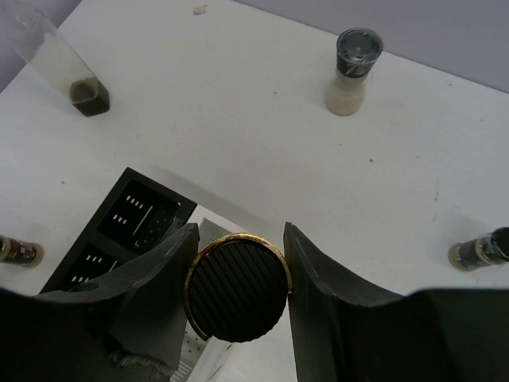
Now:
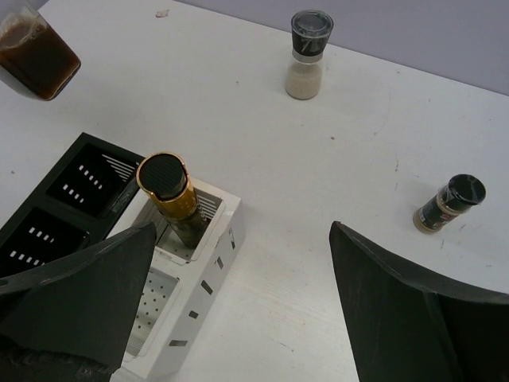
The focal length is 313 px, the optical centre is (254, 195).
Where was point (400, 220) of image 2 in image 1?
[434, 255]
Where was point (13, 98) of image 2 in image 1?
[59, 104]
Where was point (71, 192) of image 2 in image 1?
[120, 219]
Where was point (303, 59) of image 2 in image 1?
[347, 79]
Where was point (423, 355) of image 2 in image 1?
on the gripper
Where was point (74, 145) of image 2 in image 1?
[120, 180]
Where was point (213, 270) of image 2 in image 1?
hidden
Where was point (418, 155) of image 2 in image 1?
[461, 184]
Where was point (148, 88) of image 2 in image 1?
[186, 97]
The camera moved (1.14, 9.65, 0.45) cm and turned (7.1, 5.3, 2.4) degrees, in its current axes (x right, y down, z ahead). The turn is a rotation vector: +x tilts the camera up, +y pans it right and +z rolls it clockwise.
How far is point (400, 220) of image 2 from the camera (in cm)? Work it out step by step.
Match in image 1: (434, 255)
Lens distortion: small
With the camera's turn undone = (434, 255) rotated by (-7.1, -5.3, -2.4) degrees = (405, 285)
Parallax in y = 285 - 220 = 65 px
Pixels from centre = 285 - 195 = 90 px
Depth = (focal length * move down - pixels from centre * move ahead) / parallax = (313 * 9.65 - 90 * 0.45) / 65 = (3020.45 - 40.5) / 65 = 2979.95 / 65 = 45.8 cm
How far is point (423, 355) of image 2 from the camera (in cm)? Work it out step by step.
Match in image 1: it moves with the camera, so can't triangulate
Depth by eye: about 7.0 cm
